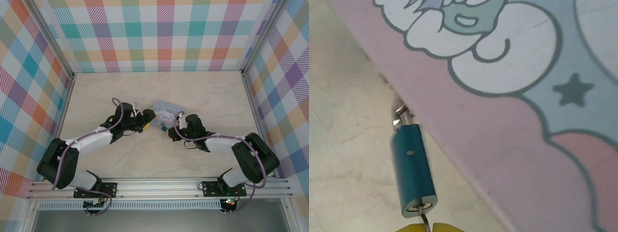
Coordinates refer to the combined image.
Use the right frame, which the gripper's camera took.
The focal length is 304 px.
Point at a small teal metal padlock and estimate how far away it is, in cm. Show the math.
Position in the image: (415, 180)
Endpoints: (396, 177), (430, 172)
Apparent span = √((430 - 396)² + (177 - 172)²) = 34 px
Actual span ≈ 1.1 cm
Distance from the camera = focal length · actual span / apparent span = 304 · 1.1 / 34 = 9.8 cm
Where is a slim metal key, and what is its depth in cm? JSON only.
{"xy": [425, 227], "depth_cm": 8.7}
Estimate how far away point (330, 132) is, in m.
0.248
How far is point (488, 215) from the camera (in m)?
0.149
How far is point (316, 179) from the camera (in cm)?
24.2
